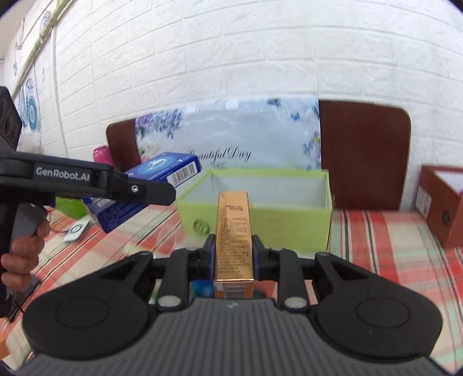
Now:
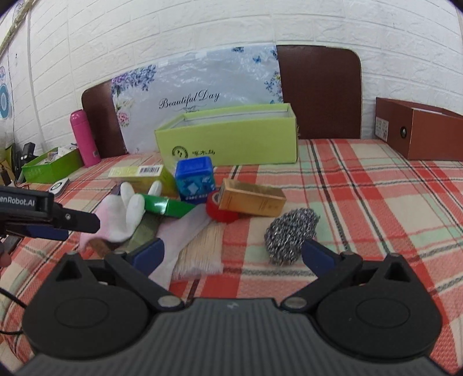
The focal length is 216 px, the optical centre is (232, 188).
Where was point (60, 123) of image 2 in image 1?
[85, 151]
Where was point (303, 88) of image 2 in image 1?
[345, 153]
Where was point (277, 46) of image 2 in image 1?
[319, 102]
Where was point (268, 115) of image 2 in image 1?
[303, 182]
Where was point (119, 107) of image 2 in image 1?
[143, 151]
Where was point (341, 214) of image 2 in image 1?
hidden
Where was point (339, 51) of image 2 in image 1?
[388, 111]
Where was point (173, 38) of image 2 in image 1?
[201, 80]
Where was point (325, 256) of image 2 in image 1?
on the gripper
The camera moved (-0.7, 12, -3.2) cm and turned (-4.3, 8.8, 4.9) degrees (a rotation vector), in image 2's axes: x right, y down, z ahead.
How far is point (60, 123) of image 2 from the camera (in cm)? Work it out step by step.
Same point in image 1: (85, 151)
Lens distortion: too large to triangulate
Depth by eye: about 63.7 cm
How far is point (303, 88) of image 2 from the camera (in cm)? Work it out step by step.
Same point in image 1: (345, 153)
Lens distortion: too large to triangulate
Depth by eye: about 45.9 cm
